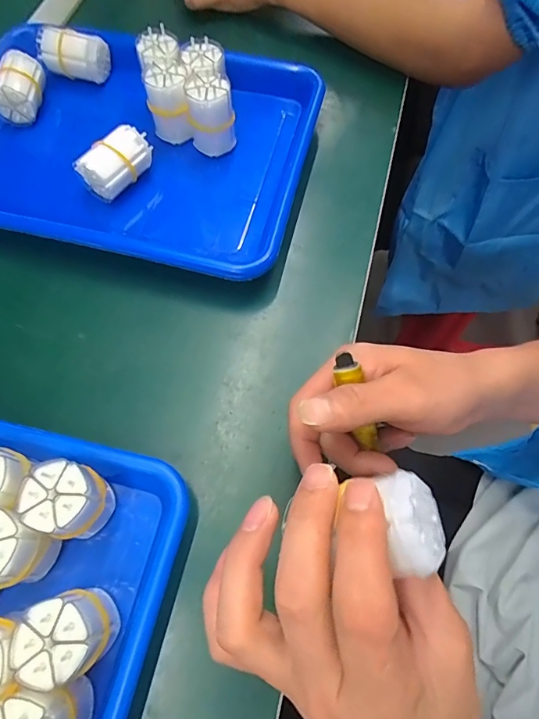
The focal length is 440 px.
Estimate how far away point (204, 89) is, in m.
0.382
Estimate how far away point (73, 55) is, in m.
0.429
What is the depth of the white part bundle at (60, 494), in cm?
27.2
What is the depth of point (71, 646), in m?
0.226
